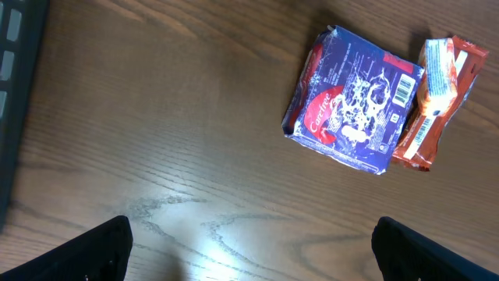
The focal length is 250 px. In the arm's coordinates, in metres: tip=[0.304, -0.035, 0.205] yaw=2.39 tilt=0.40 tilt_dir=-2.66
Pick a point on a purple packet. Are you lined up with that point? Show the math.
Purple packet: at (347, 112)
Going straight down, the gripper lands at: (226, 154)
Error right in the picture ≈ 0.119 m
Error up in the picture ≈ 0.051 m
Picture right, in the arm's axes = (cos(yaw), sin(yaw)) = (cos(2.39), sin(2.39)) = (-0.731, 0.683)
Picture up, in the arm's axes = (-sin(yaw), cos(yaw)) = (-0.683, -0.731)
Move = error right · picture right + error up · picture up = 0.119 · (-0.731, 0.683) + 0.051 · (-0.683, -0.731) = (-0.122, 0.044) m
New position = tip + move = (0.304, -0.035) + (-0.122, 0.044) = (0.182, 0.009) m
Length of the move = √((-0.122)² + 0.044²) = 0.130 m
Lined up (within 0.02 m)? 0.130 ≥ 0.02, so no
